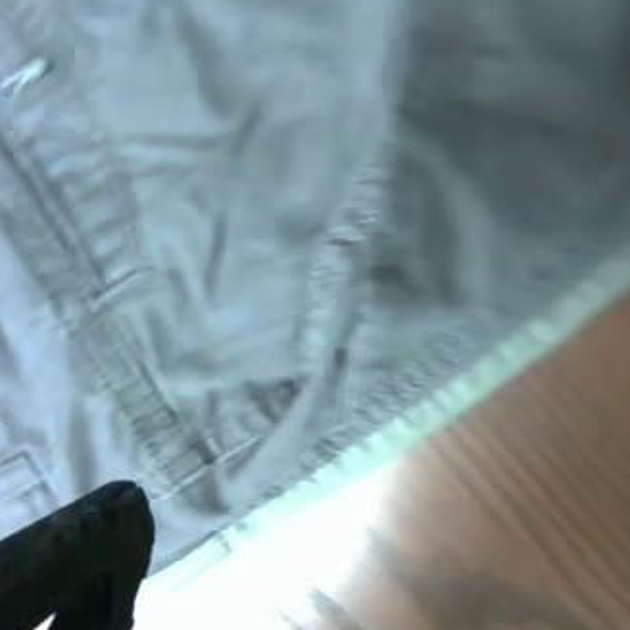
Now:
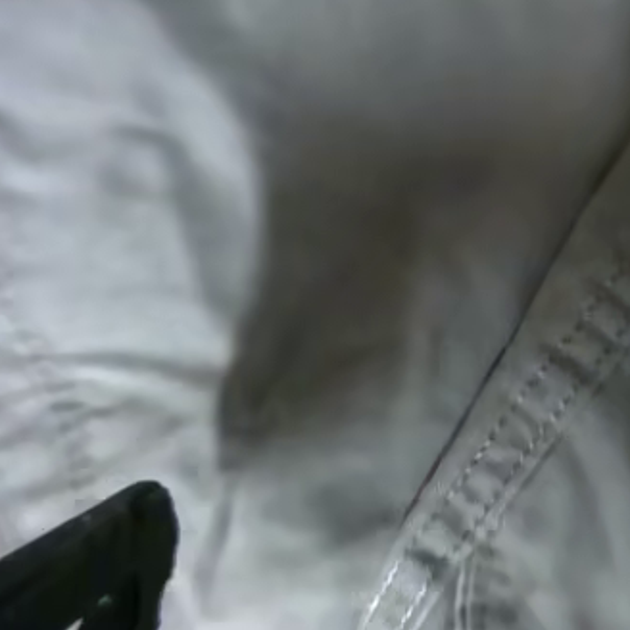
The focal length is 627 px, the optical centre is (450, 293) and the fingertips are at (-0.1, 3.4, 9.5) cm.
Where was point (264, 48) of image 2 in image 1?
out of view
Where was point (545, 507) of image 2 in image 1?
[411, 204]
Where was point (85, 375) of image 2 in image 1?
[133, 150]
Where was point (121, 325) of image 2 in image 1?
[156, 113]
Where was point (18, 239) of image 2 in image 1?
[94, 63]
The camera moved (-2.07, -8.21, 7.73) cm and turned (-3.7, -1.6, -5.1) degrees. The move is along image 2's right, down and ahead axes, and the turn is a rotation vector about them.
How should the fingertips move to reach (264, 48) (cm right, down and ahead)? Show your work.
In image 1: out of view, so can't triangulate
Depth ≈ 10.1 cm
Right of the camera = (x - centre x) × depth / focal length = (264 - 450) × 10.1 / 627 = -3.0 cm
Down from the camera = (y - centre y) × depth / focal length = (48 - 293) × 10.1 / 627 = -3.9 cm
From the fingertips = (right, down, depth) - fingertips = (-3.0, -3.9, 10.1) - (-0.1, 3.4, 9.5) = (-2.9, -7.3, 0.6) cm
Would closing now pinch that exact spot? no
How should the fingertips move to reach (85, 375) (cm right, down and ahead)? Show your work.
In image 1: (133, 150)
Lens distortion: small
Corrected for the turn = (133, 150) rotated by (3.7, 1.6, 5.1) degrees = (165, 82)
Disparity in y = 82 - 375 = -293 px
Pixels from centre = 82 - 293 = -211 px
Depth = (focal length × move down - pixels from centre × move ahead) / disparity = (627 × (-8.21) - (-211) × 7.73) / (-293) = (-5147.67 - (-1631.03)) / (-293) = -3516.64 / (-293) = 12.0 cm
Right of the camera = (x - centre x) × depth / focal length = (85 - 450) × 12.0 / 627 = -7.0 cm
Down from the camera = (y - centre y) × depth / focal length = (375 - 293) × 12.0 / 627 = 1.6 cm
From the fingertips = (right, down, depth) - fingertips = (-7.0, 1.6, 12.0) - (-0.1, 3.4, 9.5) = (-6.9, -1.8, 2.5) cm
Would closing now pinch that exact spot? no
